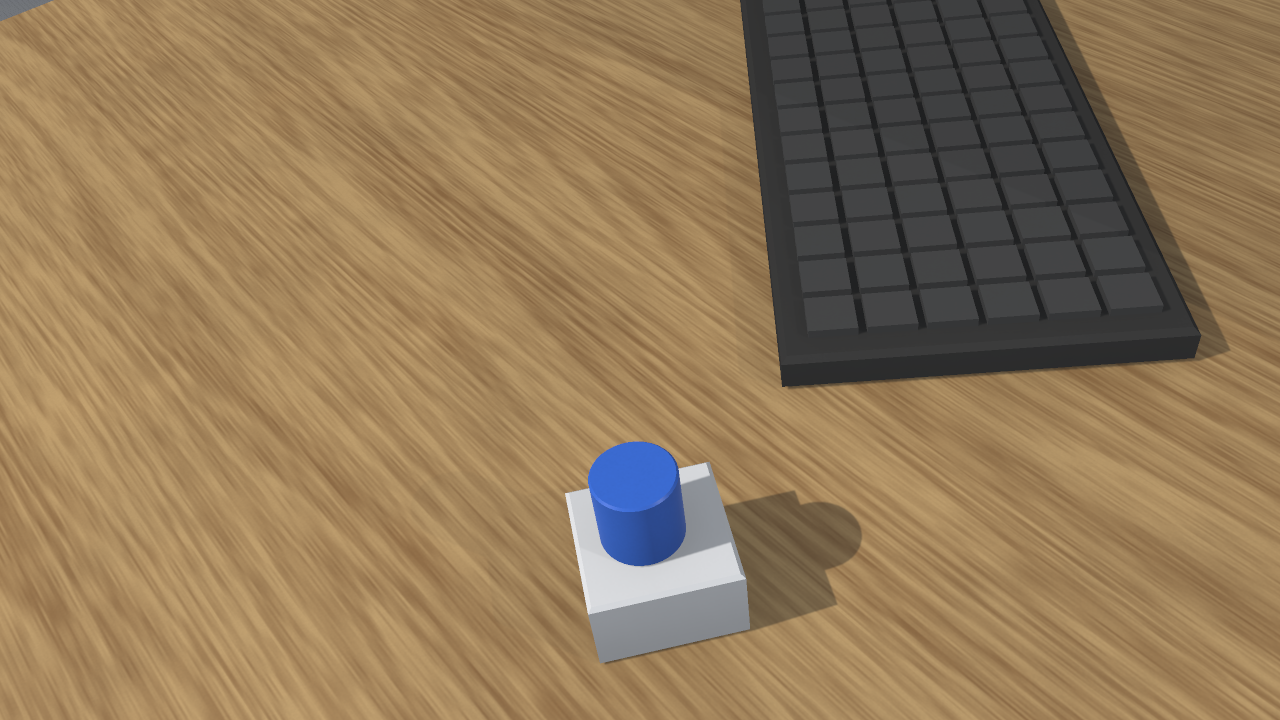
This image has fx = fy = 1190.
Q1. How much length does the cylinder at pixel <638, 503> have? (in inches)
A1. approx. 1.3 in

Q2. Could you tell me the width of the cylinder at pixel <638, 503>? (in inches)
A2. approx. 0.9 in

